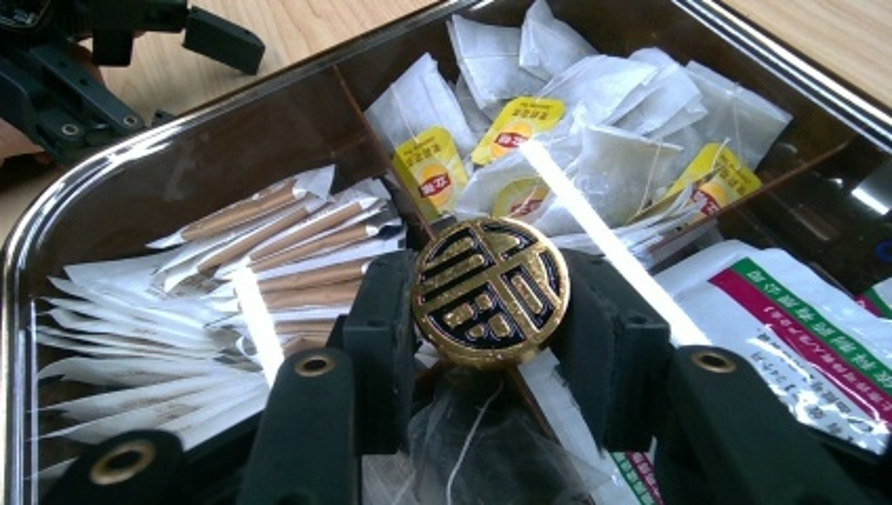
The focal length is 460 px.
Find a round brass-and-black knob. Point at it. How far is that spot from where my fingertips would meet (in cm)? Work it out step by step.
Where the fingertips would meet: pixel (481, 279), depth ~ 11.2 cm
Round brass-and-black knob: pixel (489, 291), depth ~ 9.1 cm
Ahead = object depth - fingertip depth = 9.1 - 11.2 = -2.1 cm
Right of the fingertips ~ 0.0 cm
Down from the fingertips ~ 0.1 cm
Straight-line distance = sqrt(ahead**2 + right**2 + down**2) = sqrt((-2.1)**2 + 0.0**2 + 0.1**2) = 2.1 cm
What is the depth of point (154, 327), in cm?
14.2
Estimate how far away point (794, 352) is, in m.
0.108
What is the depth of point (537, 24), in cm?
18.9
